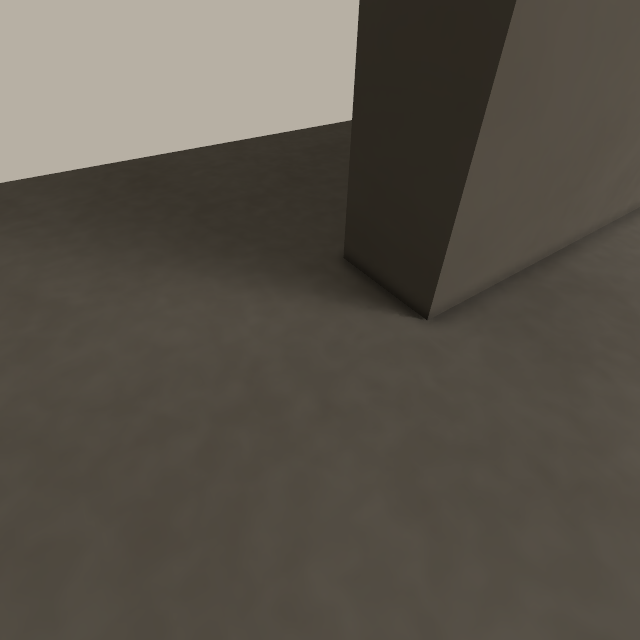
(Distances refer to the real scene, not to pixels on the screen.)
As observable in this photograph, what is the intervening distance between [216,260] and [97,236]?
31.9cm

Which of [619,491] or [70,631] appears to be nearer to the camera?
[70,631]

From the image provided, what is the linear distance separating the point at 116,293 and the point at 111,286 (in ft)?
0.10

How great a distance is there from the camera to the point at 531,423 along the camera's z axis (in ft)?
1.66

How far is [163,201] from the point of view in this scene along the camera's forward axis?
1.02m

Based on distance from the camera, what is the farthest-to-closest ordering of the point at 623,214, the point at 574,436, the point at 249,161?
the point at 249,161
the point at 623,214
the point at 574,436

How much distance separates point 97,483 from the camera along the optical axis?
1.438 feet

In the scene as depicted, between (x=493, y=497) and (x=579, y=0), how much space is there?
584 mm

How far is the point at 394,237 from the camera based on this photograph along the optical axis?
65.0 cm

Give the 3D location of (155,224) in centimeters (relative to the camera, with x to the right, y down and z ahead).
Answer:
(-41.2, -23.9, 91.7)

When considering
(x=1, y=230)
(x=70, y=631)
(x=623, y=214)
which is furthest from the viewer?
(x=623, y=214)

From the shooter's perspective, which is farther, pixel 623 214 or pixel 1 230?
pixel 623 214

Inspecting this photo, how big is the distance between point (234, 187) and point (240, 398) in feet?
2.53

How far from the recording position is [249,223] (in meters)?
0.93

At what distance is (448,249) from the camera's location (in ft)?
1.85

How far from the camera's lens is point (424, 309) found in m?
0.66

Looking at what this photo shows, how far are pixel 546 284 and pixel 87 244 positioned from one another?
1.01 metres

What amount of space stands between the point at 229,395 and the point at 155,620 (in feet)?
0.85

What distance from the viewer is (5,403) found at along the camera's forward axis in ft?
1.71

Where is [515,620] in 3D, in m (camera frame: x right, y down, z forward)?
(0.185, 0.285, 0.347)

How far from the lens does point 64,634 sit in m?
0.34

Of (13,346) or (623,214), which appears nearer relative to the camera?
(13,346)

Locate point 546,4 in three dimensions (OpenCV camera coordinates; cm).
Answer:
(24.4, -34.0, 39.5)
